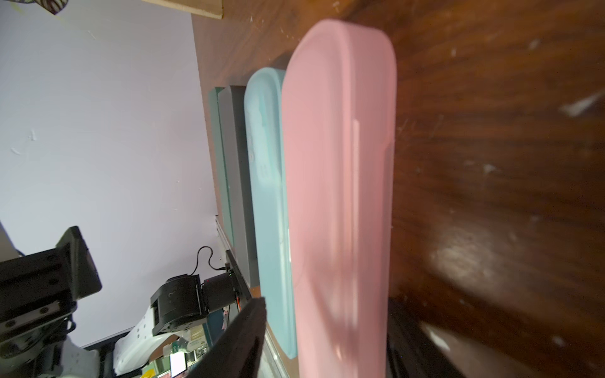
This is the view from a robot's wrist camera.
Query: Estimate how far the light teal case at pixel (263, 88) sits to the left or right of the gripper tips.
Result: left: 34 millimeters
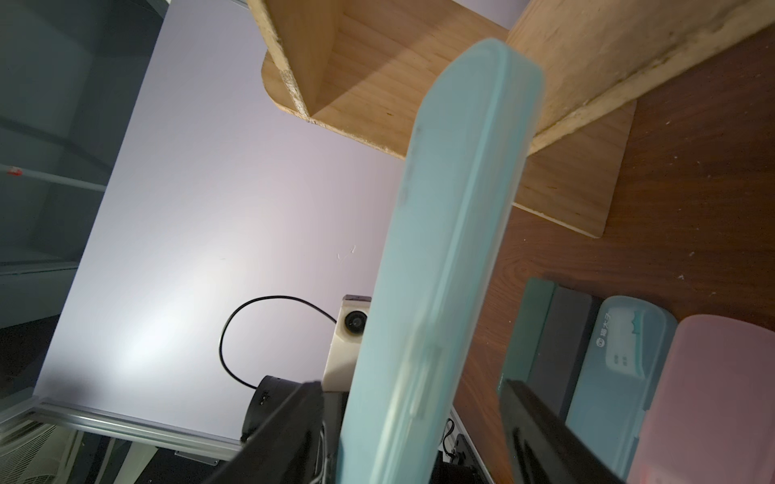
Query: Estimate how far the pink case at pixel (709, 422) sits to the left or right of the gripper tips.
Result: right: 241 millimeters
